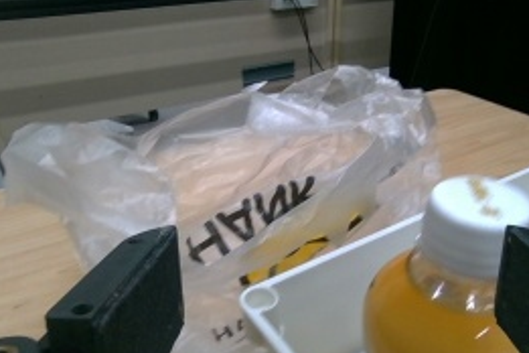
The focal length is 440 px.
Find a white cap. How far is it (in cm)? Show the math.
Position in the image: (477, 203)
Opposite edges: (451, 268), (495, 180)
Size in pixels = √((495 − 451)² + (268 − 180)²) = 98 px
Real size ≈ 3.0 cm
Distance = focal length × real size / size in pixels = 440 × 3.0 / 98 = 13.5 cm
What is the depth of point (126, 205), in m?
0.243
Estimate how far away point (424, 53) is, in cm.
148.2
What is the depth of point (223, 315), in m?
0.276
